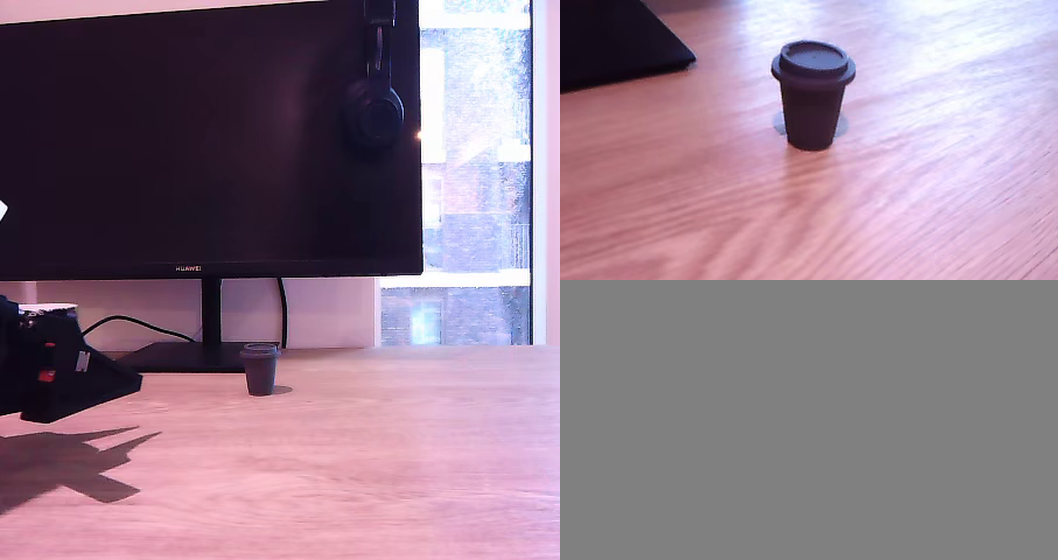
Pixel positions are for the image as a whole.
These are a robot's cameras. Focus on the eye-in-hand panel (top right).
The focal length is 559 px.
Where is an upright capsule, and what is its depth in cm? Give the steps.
Pixel: (813, 95)
Endpoints: (789, 142), (822, 42)
Size in pixels = sqrt((822 - 789)**2 + (142 - 42)**2) = 105 px
Real size ~ 4.7 cm
Distance from the camera = focal length * real size / size in pixels = 559 * 4.7 / 105 = 25.0 cm
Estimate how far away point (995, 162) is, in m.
0.26
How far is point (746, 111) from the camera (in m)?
0.28
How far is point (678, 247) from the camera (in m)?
0.20
